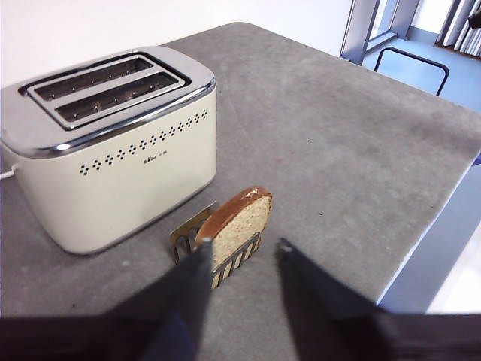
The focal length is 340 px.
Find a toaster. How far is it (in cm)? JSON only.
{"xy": [109, 137], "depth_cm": 34.6}
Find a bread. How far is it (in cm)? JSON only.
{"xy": [241, 217], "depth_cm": 33.3}
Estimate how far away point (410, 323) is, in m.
0.08
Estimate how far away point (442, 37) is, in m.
3.16
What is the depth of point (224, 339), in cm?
37.7
